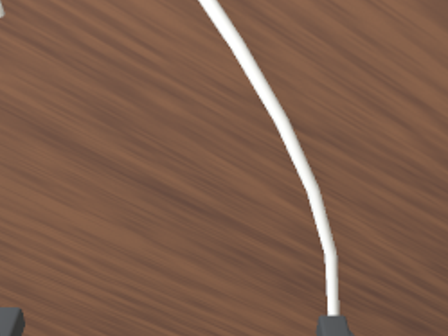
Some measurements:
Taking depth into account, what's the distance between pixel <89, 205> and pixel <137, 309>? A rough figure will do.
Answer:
Approximately 62 millimetres.
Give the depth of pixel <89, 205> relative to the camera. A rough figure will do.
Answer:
Approximately 248 millimetres.
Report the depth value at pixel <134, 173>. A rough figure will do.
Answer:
Approximately 240 millimetres.
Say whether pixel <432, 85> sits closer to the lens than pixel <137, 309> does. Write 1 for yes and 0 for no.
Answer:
1
